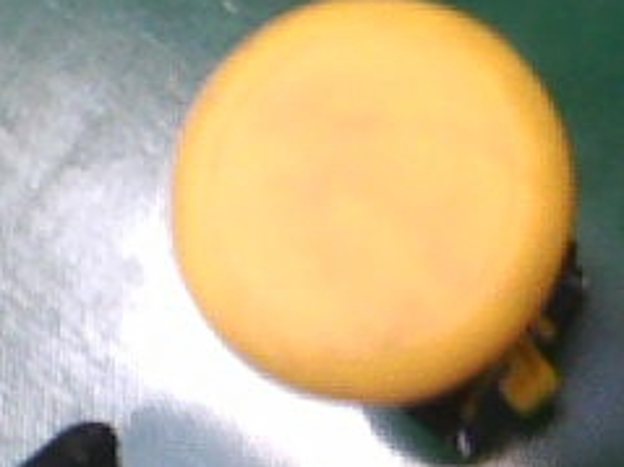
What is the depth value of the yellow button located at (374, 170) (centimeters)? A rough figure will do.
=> Roughly 12 centimeters
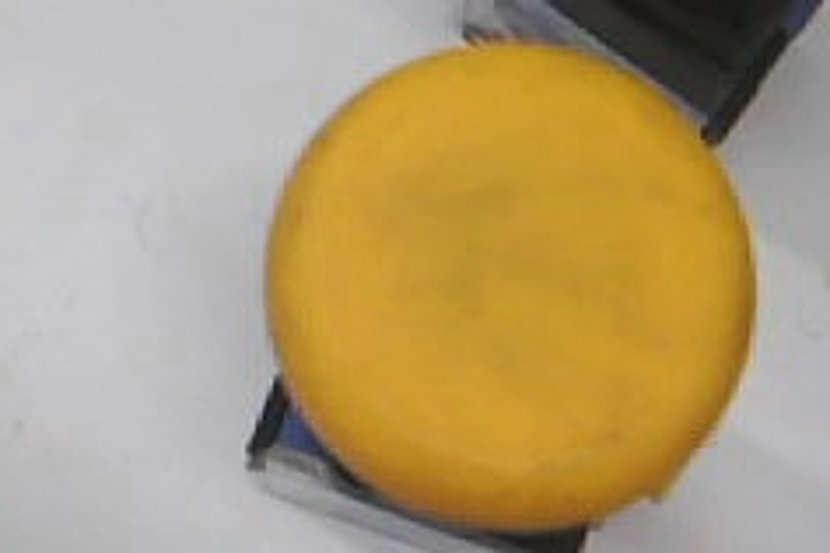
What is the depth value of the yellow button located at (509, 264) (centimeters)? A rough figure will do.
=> Roughly 13 centimeters
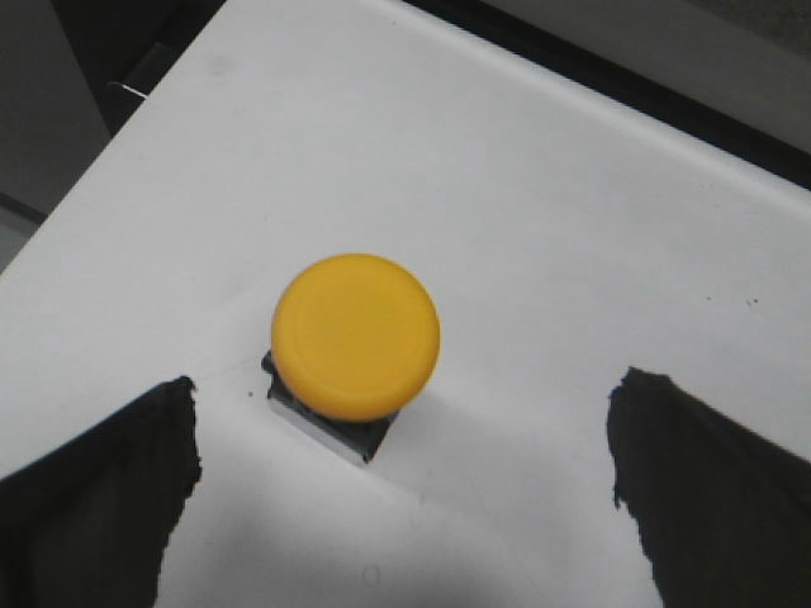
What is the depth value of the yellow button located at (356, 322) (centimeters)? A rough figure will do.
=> Roughly 14 centimeters
